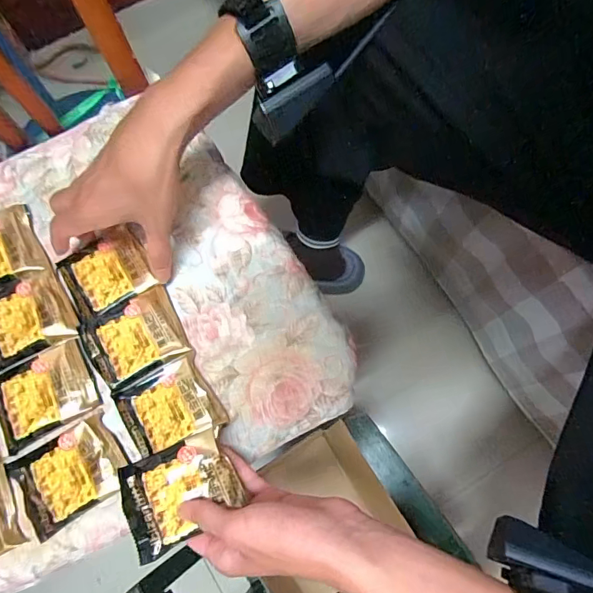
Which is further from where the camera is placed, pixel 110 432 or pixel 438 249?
pixel 438 249

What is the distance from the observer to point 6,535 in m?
0.351

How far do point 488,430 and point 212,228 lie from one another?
0.667m

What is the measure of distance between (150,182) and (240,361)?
6.63 inches

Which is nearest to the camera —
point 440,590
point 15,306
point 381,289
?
point 440,590

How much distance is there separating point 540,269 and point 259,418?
396 millimetres

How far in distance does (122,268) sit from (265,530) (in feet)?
0.958

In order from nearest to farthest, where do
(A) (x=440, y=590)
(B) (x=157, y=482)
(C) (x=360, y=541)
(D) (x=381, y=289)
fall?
(A) (x=440, y=590) < (C) (x=360, y=541) < (B) (x=157, y=482) < (D) (x=381, y=289)

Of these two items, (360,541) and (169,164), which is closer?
(360,541)

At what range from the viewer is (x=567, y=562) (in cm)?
25.2

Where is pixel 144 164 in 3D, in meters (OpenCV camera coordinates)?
(-0.113, -0.095, 0.339)

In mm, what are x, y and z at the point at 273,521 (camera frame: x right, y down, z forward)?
(-15, 146, 258)

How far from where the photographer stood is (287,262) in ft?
1.438

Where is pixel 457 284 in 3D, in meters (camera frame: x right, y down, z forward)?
(0.282, -0.015, 0.736)

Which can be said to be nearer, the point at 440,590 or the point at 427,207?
the point at 440,590

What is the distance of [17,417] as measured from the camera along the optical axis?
1.267 ft

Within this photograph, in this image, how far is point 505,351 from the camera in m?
0.681

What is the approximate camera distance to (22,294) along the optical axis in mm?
432

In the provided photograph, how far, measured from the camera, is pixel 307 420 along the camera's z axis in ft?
1.276

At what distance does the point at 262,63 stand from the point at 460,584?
1.241 feet

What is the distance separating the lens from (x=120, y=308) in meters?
0.420

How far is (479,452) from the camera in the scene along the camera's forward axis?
78.2cm

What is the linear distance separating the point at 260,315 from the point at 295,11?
0.238 metres
